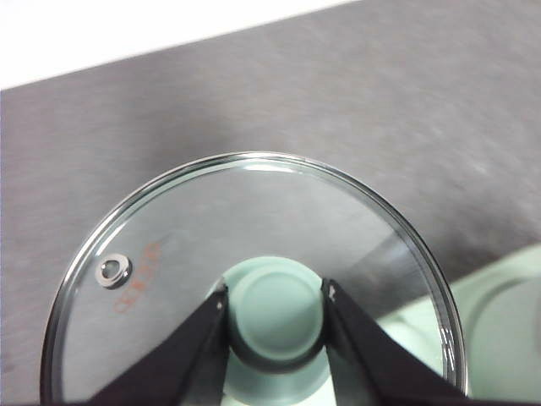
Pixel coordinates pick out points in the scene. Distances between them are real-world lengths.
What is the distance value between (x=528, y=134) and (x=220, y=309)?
0.48 m

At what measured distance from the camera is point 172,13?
42.4 centimetres

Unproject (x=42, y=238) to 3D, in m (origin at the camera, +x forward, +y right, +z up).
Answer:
(0.354, -0.215, -0.032)

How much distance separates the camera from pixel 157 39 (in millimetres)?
448

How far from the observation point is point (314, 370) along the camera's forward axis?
0.11 metres

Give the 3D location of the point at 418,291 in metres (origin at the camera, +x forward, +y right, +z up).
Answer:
(0.273, 0.100, -0.062)

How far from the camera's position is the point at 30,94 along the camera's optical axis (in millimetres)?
418

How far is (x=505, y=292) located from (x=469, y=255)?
0.07 metres

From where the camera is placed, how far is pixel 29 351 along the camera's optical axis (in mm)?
315

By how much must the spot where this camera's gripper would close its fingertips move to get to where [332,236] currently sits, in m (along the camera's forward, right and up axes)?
(0.060, 0.026, 0.014)

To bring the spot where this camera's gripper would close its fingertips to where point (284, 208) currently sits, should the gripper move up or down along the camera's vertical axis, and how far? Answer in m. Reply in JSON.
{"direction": "up", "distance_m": 0.027}

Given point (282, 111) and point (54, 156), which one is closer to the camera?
point (54, 156)

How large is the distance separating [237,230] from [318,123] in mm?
290

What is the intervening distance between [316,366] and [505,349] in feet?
0.77

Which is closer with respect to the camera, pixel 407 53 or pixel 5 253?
pixel 5 253

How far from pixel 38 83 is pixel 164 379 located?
0.46m

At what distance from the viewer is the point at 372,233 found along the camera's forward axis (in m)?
0.18

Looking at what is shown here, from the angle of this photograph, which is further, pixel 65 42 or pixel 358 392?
pixel 65 42

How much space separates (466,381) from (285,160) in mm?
119

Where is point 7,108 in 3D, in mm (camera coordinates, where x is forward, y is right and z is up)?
(408, -286, 101)

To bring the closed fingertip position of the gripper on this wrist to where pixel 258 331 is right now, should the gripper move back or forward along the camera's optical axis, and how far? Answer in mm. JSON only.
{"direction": "back", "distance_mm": 20}

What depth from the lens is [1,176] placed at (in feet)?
1.23

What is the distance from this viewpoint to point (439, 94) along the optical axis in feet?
1.54

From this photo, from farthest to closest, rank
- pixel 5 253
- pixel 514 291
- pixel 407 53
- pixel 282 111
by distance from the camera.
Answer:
pixel 407 53, pixel 282 111, pixel 5 253, pixel 514 291

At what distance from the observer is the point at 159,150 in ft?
1.33

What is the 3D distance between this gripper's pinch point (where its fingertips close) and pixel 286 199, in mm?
67

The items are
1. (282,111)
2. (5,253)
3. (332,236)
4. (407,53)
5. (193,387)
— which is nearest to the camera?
(193,387)
